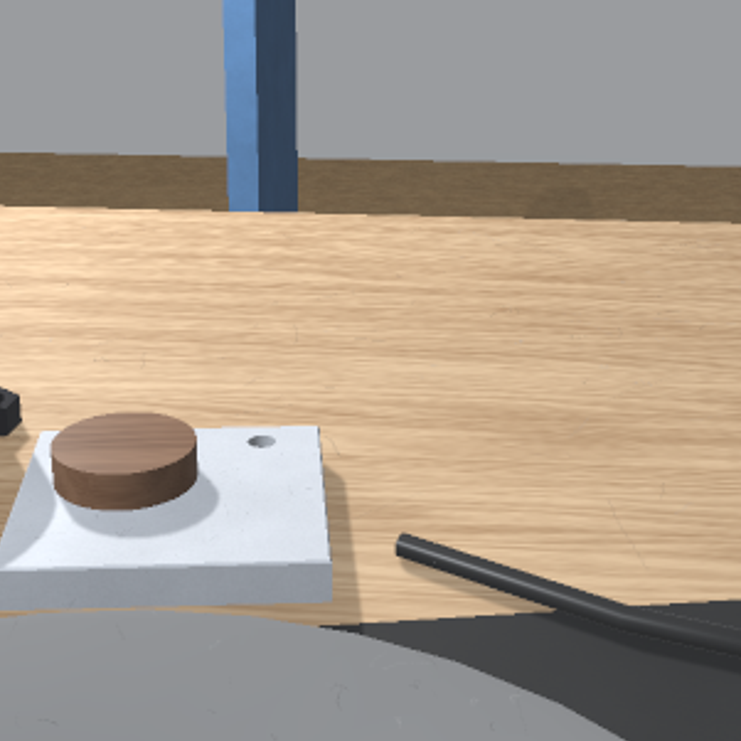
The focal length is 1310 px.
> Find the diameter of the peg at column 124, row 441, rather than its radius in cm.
3 centimeters
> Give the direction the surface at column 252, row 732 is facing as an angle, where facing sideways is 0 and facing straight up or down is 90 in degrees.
78°
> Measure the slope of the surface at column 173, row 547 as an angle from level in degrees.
0°
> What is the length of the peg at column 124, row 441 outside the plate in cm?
1 centimeter
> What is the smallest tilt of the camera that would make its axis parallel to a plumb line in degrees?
68°
